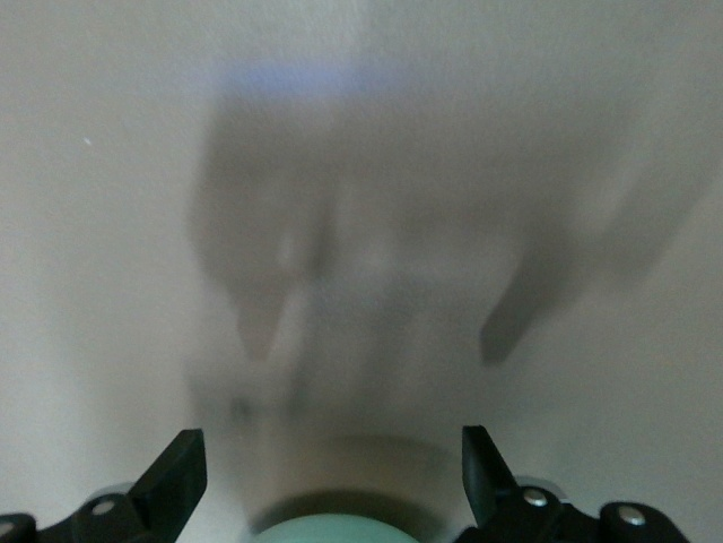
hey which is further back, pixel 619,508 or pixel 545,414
That's pixel 545,414.
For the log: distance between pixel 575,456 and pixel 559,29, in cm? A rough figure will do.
roughly 16 centimetres
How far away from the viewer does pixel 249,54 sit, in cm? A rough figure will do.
Approximately 12 centimetres.
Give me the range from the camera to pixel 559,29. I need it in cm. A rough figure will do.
Approximately 11 centimetres.
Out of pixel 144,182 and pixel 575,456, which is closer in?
The closer one is pixel 144,182.
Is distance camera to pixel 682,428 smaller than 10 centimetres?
no
